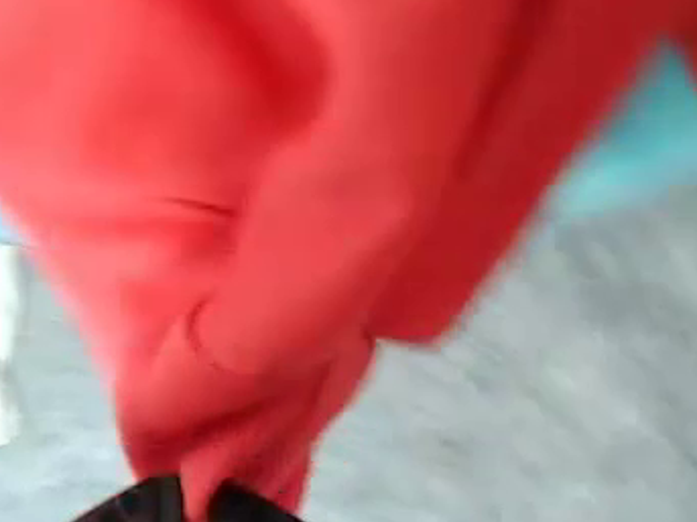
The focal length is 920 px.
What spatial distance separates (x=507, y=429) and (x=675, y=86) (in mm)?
82

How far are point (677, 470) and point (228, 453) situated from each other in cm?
11.5

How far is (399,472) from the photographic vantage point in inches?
8.76

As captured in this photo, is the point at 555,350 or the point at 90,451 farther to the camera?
the point at 90,451

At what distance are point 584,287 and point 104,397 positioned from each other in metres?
0.125

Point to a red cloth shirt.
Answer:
[267, 165]

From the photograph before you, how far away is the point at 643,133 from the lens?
0.574 feet

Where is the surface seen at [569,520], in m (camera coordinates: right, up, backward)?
(0.051, -0.060, -0.213)

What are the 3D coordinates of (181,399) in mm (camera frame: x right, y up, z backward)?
(-23, -19, -123)

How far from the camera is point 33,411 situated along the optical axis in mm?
248

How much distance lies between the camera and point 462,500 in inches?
8.63

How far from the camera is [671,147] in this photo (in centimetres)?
17.6

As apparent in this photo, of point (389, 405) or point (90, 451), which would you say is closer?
point (389, 405)

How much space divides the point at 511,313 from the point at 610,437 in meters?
0.035

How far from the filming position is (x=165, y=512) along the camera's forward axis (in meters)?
0.120

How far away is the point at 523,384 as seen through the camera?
20.8 centimetres

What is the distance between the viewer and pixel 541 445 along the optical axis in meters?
0.210
